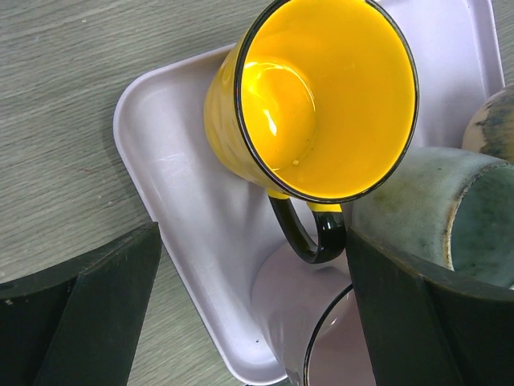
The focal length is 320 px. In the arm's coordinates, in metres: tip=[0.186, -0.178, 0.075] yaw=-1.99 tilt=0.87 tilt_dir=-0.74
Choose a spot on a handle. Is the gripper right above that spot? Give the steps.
Handle: pixel (329, 219)
Spot straight below the gripper: (221, 214)
Gap right in the image ≈ 0.030 m
Gap up in the image ≈ 0.007 m
Image right, in the arm's axes = (cos(yaw), sin(yaw)) = (cos(-1.99), sin(-1.99)) = (-0.407, -0.913)
Image up, in the arm's axes = (-sin(yaw), cos(yaw)) = (0.913, -0.407)
Move = gap right × image right + gap up × image up = 0.030 × (-0.407, -0.913) + 0.007 × (0.913, -0.407) = (-0.006, -0.030) m
New position = tip + move = (0.186, -0.178) + (-0.006, -0.030) = (0.180, -0.208) m
Distance to move = √((-0.006)² + (-0.030)²) = 0.031 m
Lined up (within 0.02 m)? 0.031 ≥ 0.02, so no
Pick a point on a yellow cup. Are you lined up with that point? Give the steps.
Yellow cup: pixel (311, 108)
Spot straight below the gripper: (221, 214)
Gap right in the image ≈ 0.057 m
Gap up in the image ≈ 0.069 m
Image right, in the arm's axes = (cos(yaw), sin(yaw)) = (cos(-1.99), sin(-1.99)) = (-0.407, -0.913)
Image up, in the arm's axes = (-sin(yaw), cos(yaw)) = (0.913, -0.407)
Move = gap right × image right + gap up × image up = 0.057 × (-0.407, -0.913) + 0.069 × (0.913, -0.407) = (0.040, -0.080) m
New position = tip + move = (0.186, -0.178) + (0.040, -0.080) = (0.226, -0.258) m
Distance to move = √(0.040² + (-0.080)²) = 0.089 m
Lined up (within 0.02 m)? 0.089 ≥ 0.02, so no
